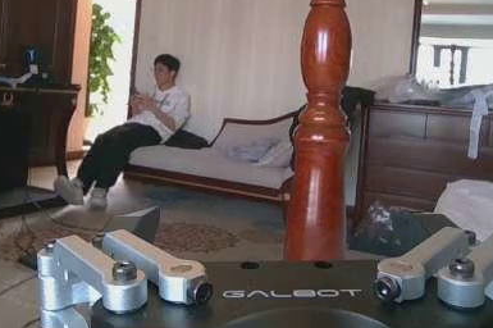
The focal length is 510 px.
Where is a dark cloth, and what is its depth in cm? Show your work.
Pixel: (103, 164)
Endpoints: (82, 181), (144, 126)
Span in pixels = sqrt((144 - 82)^2 + (181 - 126)^2) = 83 px
True span ≈ 59.2 cm
Distance from the camera = focal length * true span / span in pixels = 510 * 59.2 / 83 = 363.8 cm
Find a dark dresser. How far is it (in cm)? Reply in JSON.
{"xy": [414, 145], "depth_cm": 317.1}
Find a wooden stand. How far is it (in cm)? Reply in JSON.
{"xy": [316, 226], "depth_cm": 76.7}
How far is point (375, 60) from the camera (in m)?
3.718
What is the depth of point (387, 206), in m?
3.215
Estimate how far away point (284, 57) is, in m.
4.021
